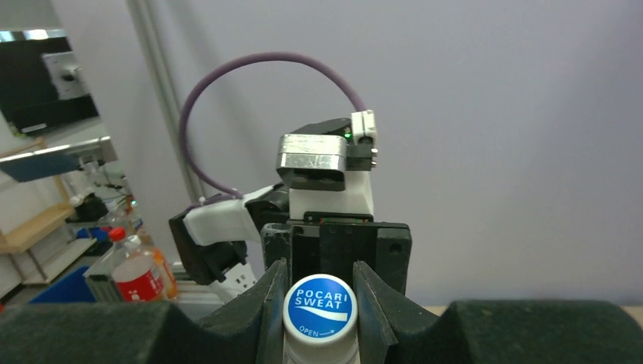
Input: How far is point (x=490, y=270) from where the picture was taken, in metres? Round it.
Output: 0.79
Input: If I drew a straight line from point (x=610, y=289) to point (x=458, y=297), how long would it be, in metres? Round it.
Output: 0.34
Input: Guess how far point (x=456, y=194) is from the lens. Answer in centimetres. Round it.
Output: 71
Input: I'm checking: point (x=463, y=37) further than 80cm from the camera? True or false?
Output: false
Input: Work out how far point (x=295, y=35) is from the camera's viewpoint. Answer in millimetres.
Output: 615
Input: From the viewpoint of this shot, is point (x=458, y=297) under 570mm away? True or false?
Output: false
